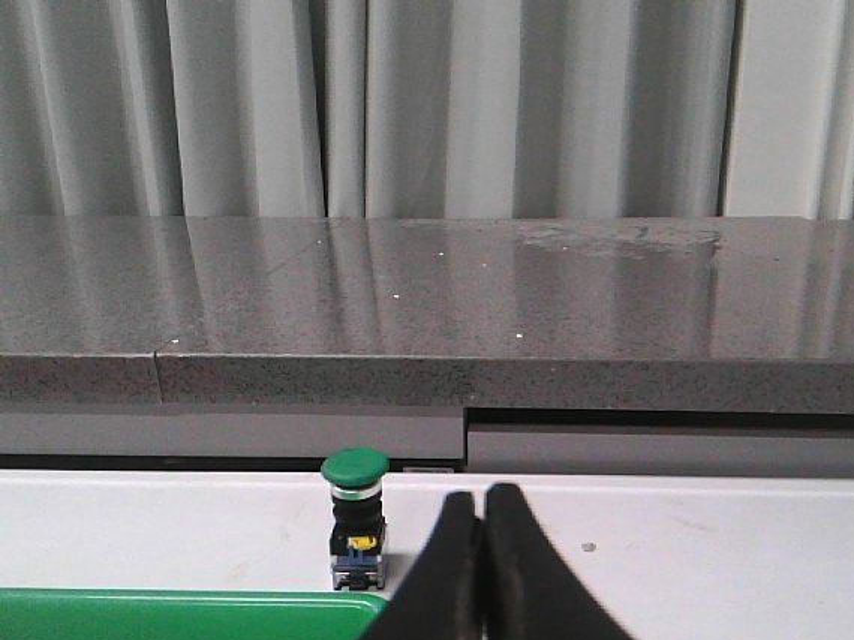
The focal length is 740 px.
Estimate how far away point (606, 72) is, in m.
1.07
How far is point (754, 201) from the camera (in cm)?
109.4
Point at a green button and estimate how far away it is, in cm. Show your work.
Pixel: (354, 468)
Edge pixels: (321, 467), (387, 467)
Size in the image = 387 - 321 = 66 px
Physical size ~ 3.8 cm
Depth = focal length * physical size / size in the image = 740 * 3.8 / 66 = 42.6 cm
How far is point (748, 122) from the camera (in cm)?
105.8
